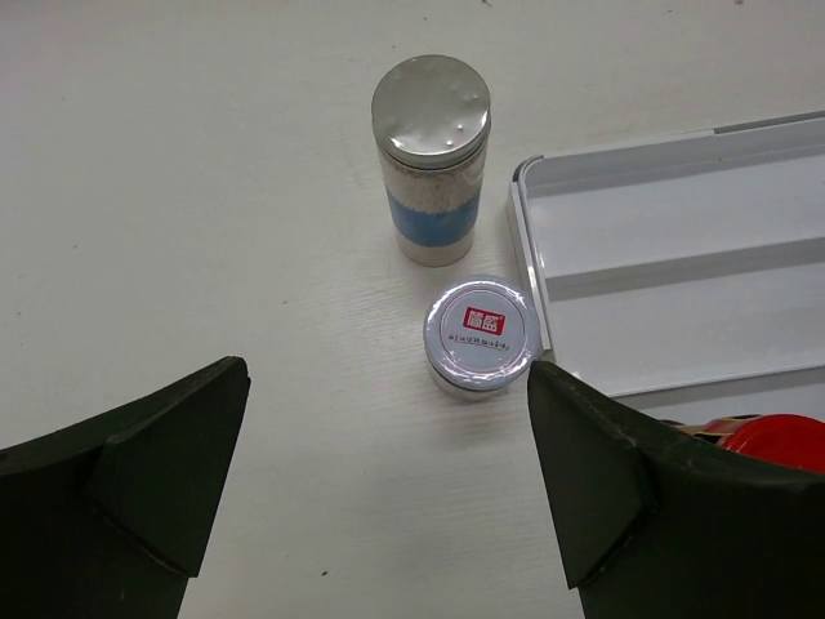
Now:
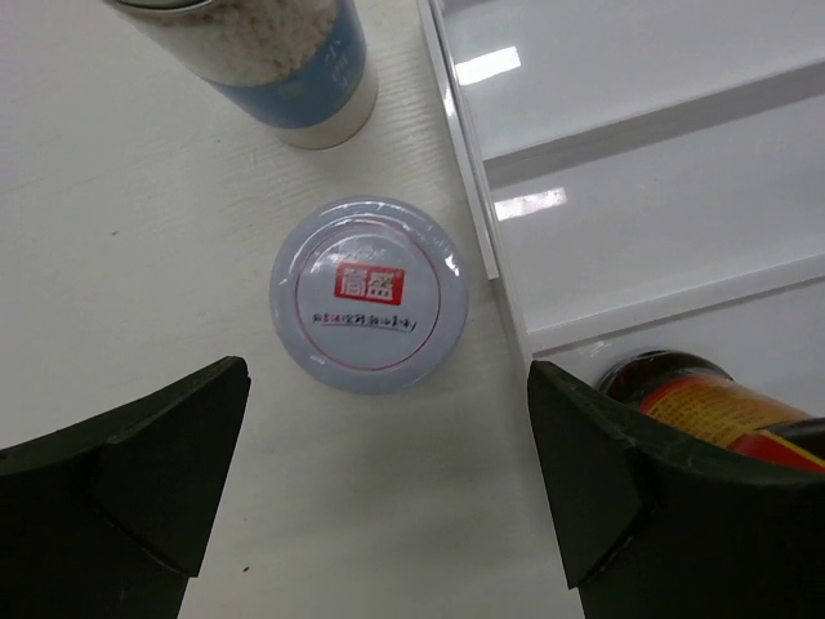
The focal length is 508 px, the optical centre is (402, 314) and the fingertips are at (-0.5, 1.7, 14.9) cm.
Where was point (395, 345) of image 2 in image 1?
[494, 359]
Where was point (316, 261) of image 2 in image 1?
[454, 305]
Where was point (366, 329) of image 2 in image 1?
[479, 347]
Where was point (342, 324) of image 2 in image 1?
[465, 342]
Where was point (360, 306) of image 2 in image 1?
[477, 333]
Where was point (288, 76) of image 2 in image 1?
[441, 214]
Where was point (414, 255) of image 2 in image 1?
[511, 308]
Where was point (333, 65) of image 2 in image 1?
[465, 214]
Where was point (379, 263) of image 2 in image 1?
[490, 310]
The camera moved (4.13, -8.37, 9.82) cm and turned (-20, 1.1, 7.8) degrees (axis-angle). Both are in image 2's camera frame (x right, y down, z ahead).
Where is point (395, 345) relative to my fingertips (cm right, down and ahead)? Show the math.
Match in image 1: (494, 359)
Lens distortion: small
Without the rotation = (494, 359) rotated by (20, -1.1, -7.8) degrees = (480, 166)
Disparity in y = 166 − 345 = -179 px
Pixels from centre = 166 − 314 = -148 px
Depth = (focal length × move down − pixels from centre × move ahead) / disparity = (508 × (-8.37) − (-148) × 9.82) / (-179) = (-4251.96 − (-1453.36)) / (-179) = -2798.6 / (-179) = 15.6 cm
Right of the camera = (x − centre x) × depth / focal length = (395 − 402) × 15.6 / 508 = -0.2 cm
Down from the camera = (y − centre y) × depth / focal length = (345 − 314) × 15.6 / 508 = 1.0 cm
Offset = (right, down, depth) − fingertips = (-0.2, 1.0, 15.6) − (-0.5, 1.7, 14.9) = (0.3, -0.7, 0.7) cm
Between the fingers? maybe
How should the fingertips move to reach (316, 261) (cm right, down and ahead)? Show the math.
Match in image 1: (454, 305)
Lens distortion: small
Without the rotation = (454, 305) rotated by (20, -1.1, -7.8) degrees = (433, 113)
Disparity in y = 113 − 261 = -148 px
Pixels from centre = 113 − 314 = -201 px
Depth = (focal length × move down − pixels from centre × move ahead) / disparity = (508 × (-8.37) − (-201) × 9.82) / (-148) = (-4251.96 − (-1973.82)) / (-148) = -2278.14 / (-148) = 15.4 cm
Right of the camera = (x − centre x) × depth / focal length = (316 − 402) × 15.4 / 508 = -2.6 cm
Down from the camera = (y − centre y) × depth / focal length = (261 − 314) × 15.4 / 508 = -1.6 cm
Offset = (right, down, depth) − fingertips = (-2.6, -1.6, 15.4) − (-0.5, 1.7, 14.9) = (-2.1, -3.3, 0.5) cm
Between the fingers? no
